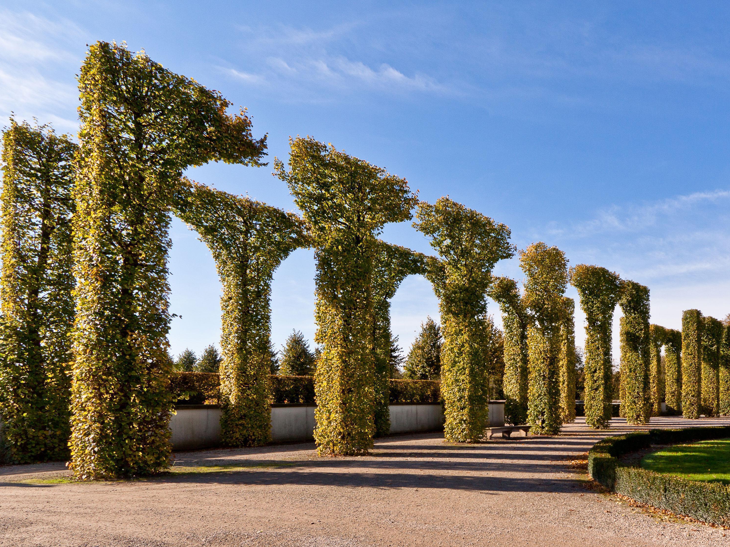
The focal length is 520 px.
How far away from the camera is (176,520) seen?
7.67 m

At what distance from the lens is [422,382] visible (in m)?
27.1

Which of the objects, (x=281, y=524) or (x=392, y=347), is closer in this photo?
(x=281, y=524)

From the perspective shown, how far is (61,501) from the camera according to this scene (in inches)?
347

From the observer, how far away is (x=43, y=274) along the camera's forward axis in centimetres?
1521

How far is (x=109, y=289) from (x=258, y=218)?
7544 millimetres

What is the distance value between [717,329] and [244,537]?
43286 mm

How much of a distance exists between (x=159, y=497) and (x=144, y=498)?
0.78 feet

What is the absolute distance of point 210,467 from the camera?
1294cm

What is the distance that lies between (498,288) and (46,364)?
17950 millimetres

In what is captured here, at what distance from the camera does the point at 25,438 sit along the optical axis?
14169mm

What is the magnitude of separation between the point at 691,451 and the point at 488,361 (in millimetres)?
18170

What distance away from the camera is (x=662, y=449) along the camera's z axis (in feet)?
60.8

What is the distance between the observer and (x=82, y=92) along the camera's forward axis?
40.2 feet

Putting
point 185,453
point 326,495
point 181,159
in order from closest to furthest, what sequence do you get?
point 326,495 → point 181,159 → point 185,453

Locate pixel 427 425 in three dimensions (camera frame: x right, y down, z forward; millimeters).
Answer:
(3212, 7765, 26188)

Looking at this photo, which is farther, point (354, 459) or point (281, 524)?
point (354, 459)

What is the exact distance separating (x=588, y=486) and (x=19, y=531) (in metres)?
10.3

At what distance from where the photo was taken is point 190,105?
12.9 meters

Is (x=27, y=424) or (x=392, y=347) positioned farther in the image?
(x=392, y=347)

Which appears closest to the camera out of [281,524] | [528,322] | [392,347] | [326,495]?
[281,524]

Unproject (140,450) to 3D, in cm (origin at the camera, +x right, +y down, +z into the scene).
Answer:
(-486, 384, 1135)

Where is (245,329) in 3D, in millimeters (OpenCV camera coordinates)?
(-4240, 1992, 18526)
